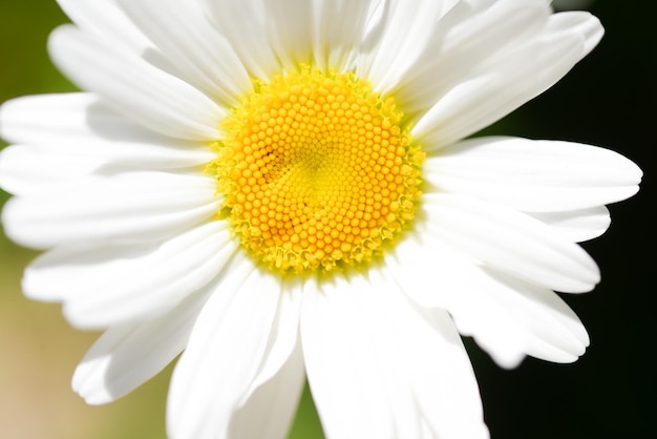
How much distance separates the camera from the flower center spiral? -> 105 mm
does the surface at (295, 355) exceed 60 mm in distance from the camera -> yes
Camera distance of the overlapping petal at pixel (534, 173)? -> 98 mm
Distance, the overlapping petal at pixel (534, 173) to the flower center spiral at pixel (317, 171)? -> 20 mm
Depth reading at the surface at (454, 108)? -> 98 mm
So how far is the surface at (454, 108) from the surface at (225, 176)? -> 22 mm
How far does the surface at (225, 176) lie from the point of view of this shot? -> 104 mm
